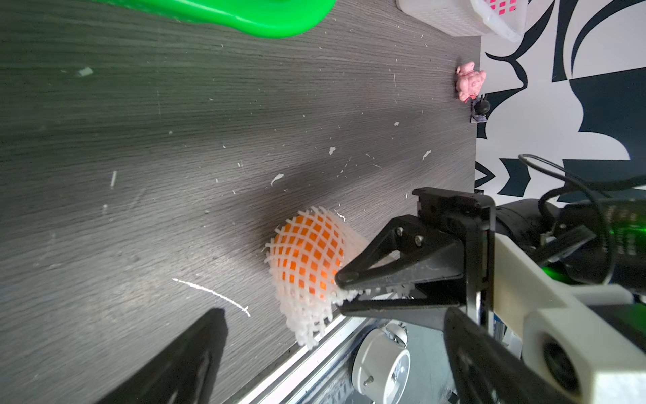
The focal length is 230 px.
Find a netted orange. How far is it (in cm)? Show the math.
Location: (307, 255)
Edge pixels: (279, 306), (348, 227)
Apparent size = sqrt((348 - 279)**2 + (306 - 227)**2) = 105 px
Actual size ~ 8.3 cm
Depth = focal length * actual size / apparent size = 230 * 8.3 / 105 = 18.2 cm
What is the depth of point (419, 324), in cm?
14.8
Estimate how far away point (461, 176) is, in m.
0.547
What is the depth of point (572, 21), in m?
0.474
